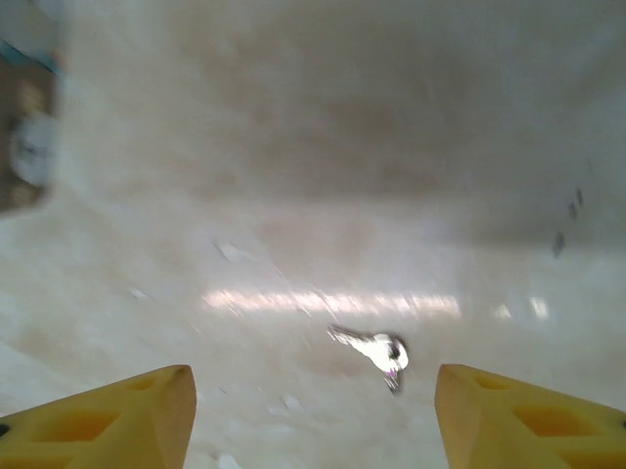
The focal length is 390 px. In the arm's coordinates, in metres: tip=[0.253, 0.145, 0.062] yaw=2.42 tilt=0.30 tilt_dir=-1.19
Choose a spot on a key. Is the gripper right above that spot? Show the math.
Key: at (373, 348)
Where the gripper would land: (353, 290)
Offset right in the image ≈ 0.008 m
Offset up in the image ≈ -0.025 m
Image right, in the arm's axes = (cos(yaw), sin(yaw)) = (cos(2.42), sin(2.42)) = (-0.751, 0.661)
Image up, in the arm's axes = (-sin(yaw), cos(yaw)) = (-0.661, -0.751)
Move = offset right × image right + offset up × image up = 0.008 × (-0.751, 0.661) + (-0.025) × (-0.661, -0.751) = (0.011, 0.024) m
Goal = tip + move = (0.253, 0.145) + (0.011, 0.024) = (0.264, 0.169) m
Length of the move = √(0.011² + 0.024²) = 0.026 m
Lined up (within 0.02 m)? 0.026 ≥ 0.02, so no
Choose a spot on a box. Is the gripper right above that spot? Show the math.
Box: at (25, 126)
Where the gripper would land: (353, 290)
Offset right in the image ≈ -0.126 m
Offset up in the image ≈ 0.058 m
Image right, in the arm's axes = (cos(yaw), sin(yaw)) = (cos(2.42), sin(2.42)) = (-0.751, 0.661)
Image up, in the arm's axes = (-sin(yaw), cos(yaw)) = (-0.661, -0.751)
Move = offset right × image right + offset up × image up = -0.126 × (-0.751, 0.661) + 0.058 × (-0.661, -0.751) = (0.056, -0.127) m
Goal = tip + move = (0.253, 0.145) + (0.056, -0.127) = (0.309, 0.018) m
Length of the move = √(0.056² + (-0.127)²) = 0.139 m
Lined up (within 0.02 m)? 0.139 ≥ 0.02, so no
